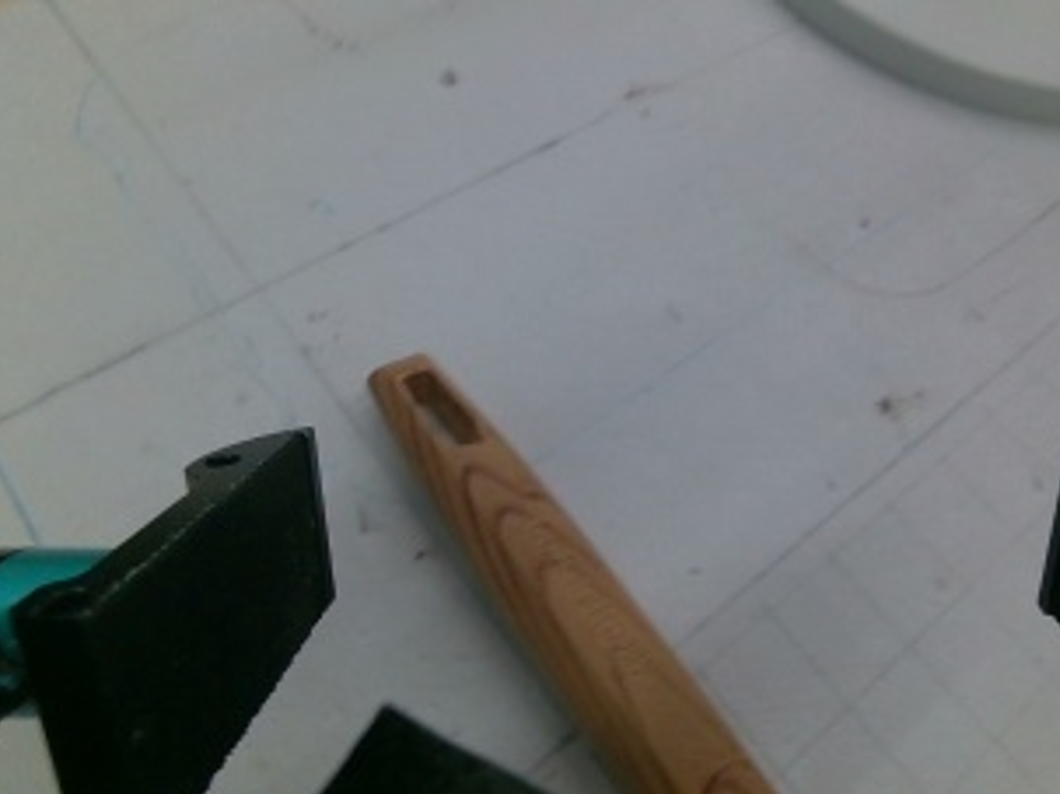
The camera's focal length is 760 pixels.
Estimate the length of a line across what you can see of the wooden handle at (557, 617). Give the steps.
Actual span ≈ 2.0 cm
Edges: (526, 641), (614, 577)
Span in the image = √((614 − 526)² + (641 − 577)²) = 109 px
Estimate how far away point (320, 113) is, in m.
0.210
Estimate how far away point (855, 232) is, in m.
0.210
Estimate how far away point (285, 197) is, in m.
0.196
